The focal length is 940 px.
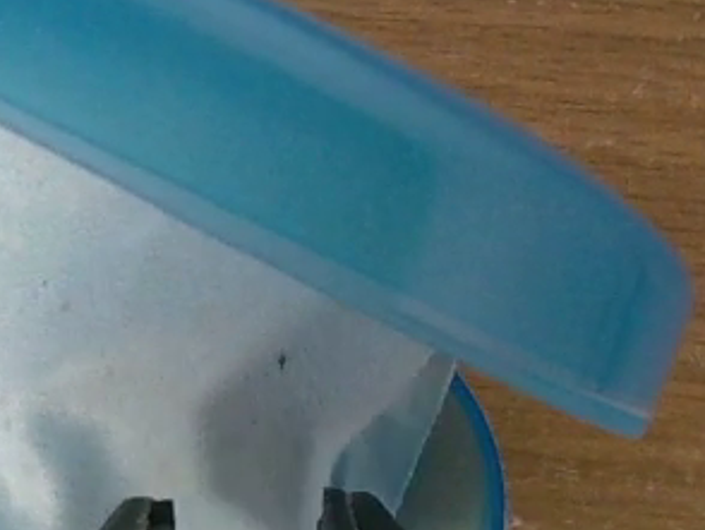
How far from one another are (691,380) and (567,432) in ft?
0.054

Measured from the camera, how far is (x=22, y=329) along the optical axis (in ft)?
0.361

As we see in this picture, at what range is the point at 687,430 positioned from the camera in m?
0.123

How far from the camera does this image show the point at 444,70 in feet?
0.407

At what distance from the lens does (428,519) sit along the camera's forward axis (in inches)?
4.31

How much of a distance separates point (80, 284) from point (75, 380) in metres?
0.011

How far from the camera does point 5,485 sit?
0.361 feet

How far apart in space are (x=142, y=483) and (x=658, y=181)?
7.3cm

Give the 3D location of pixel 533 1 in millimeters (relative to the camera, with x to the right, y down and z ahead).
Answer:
(23, -34, 123)

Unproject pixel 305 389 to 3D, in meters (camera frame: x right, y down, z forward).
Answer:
(-0.006, 0.014, 0.107)

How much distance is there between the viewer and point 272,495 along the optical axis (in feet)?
0.352

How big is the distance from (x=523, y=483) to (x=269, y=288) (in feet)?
0.145

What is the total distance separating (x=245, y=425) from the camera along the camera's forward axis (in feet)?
0.353

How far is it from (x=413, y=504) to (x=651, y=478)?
0.106 feet

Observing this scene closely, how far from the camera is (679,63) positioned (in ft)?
0.397

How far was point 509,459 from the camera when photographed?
12.5cm

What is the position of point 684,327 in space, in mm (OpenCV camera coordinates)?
(40, 7, 120)
